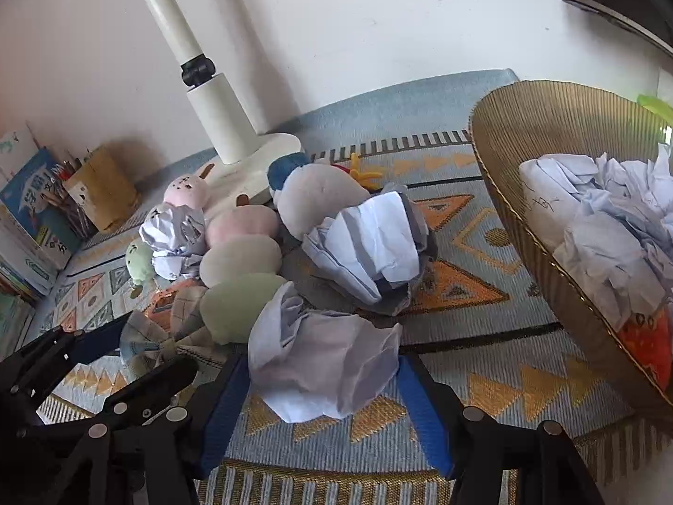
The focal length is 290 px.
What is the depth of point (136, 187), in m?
0.405
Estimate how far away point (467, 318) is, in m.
0.131
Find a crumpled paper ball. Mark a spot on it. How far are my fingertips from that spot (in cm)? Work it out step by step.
Where the fingertips would meet: at (322, 361), depth ≈ 12.9 cm
Crumpled paper ball: at (322, 363), depth ≈ 9.9 cm
Forward = object depth - fingertip depth = 9.9 - 12.9 = -3.0 cm
Right of the fingertips ≈ 0.0 cm
Down from the fingertips ≈ -0.8 cm
Total distance = √(forward² + right² + down²) = √((-3.0)² + 0.0² + (-0.8)²) = 3.1 cm
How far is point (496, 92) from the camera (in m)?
0.129
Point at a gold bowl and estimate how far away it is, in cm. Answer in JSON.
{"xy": [528, 241], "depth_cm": 7.0}
